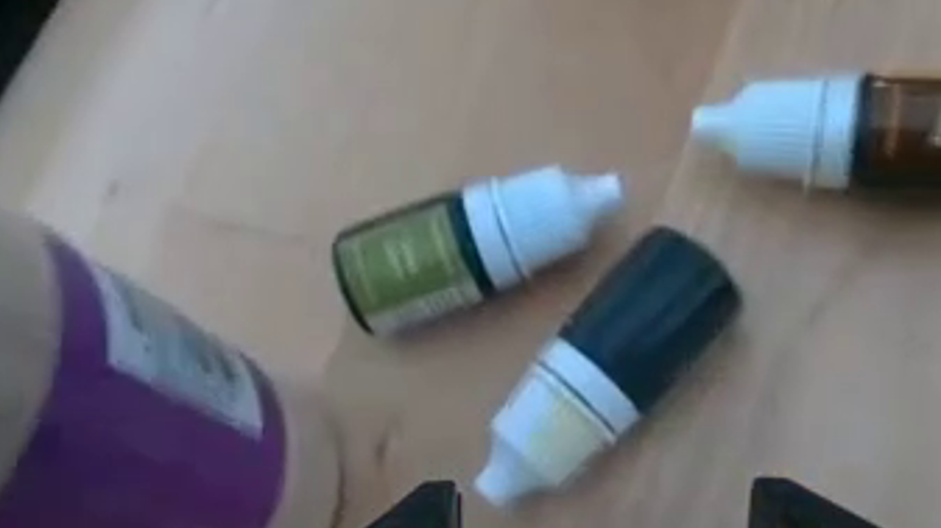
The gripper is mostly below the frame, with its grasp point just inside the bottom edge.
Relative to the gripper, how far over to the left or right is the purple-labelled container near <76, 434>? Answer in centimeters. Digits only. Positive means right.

-5.6

